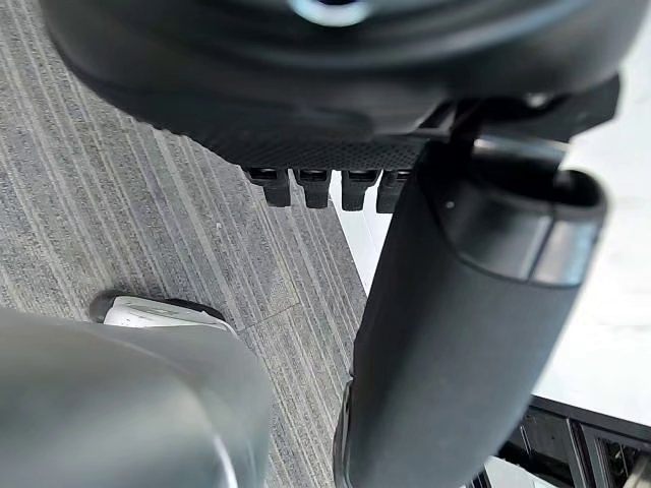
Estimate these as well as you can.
- the spot at 303,225 / the spot at 402,166 distance (metres): 0.55
- lens-to-spot at 567,187 distance (metres): 0.04
- farther one between the spot at 303,225 and the spot at 402,166: spot at 303,225
